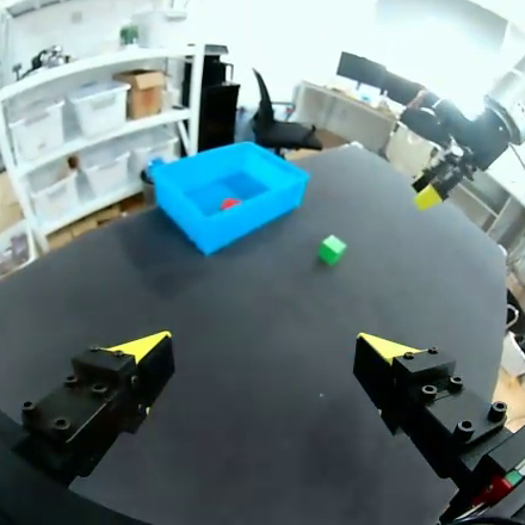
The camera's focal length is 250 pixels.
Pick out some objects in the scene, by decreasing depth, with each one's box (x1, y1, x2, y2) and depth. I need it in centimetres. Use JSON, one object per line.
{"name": "white desk", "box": [292, 81, 397, 153], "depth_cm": 293.7}
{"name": "black computer monitor", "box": [336, 52, 387, 89], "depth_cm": 237.6}
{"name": "black office chair", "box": [252, 69, 322, 155], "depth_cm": 152.3}
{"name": "white metal shelf", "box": [17, 109, 191, 177], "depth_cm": 126.5}
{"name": "white metal shelf", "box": [41, 177, 142, 235], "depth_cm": 119.3}
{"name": "white plastic bin", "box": [81, 149, 130, 196], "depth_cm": 118.5}
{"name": "cardboard box", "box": [113, 70, 166, 119], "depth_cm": 105.3}
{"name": "white plastic bin", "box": [68, 81, 130, 137], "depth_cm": 88.5}
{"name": "white metal shelf", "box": [0, 45, 197, 101], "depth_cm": 83.9}
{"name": "blue plastic bin", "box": [150, 142, 310, 255], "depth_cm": 46.1}
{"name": "green cube", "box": [319, 235, 346, 266], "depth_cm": 37.5}

